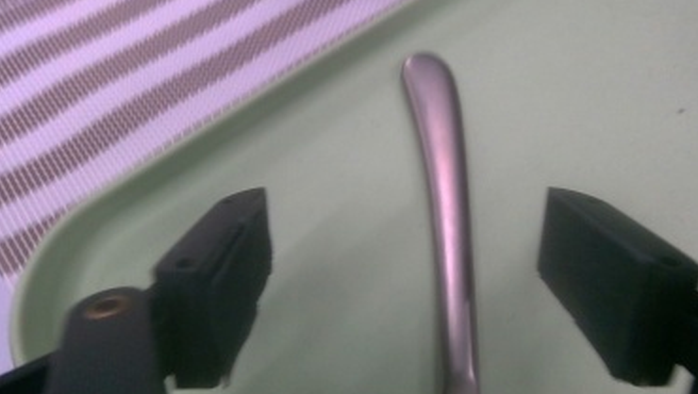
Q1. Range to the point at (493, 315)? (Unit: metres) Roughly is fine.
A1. The point at (493, 315) sits about 0.12 metres away.

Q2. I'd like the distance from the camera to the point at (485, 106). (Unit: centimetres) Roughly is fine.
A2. Its depth is about 15 centimetres.

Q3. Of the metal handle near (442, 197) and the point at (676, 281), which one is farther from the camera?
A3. The metal handle near (442, 197) is the more distant one.

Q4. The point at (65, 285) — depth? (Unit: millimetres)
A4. About 123 millimetres.

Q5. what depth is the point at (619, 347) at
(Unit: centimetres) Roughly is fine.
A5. Roughly 7 centimetres.

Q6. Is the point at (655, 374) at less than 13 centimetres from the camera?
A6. yes

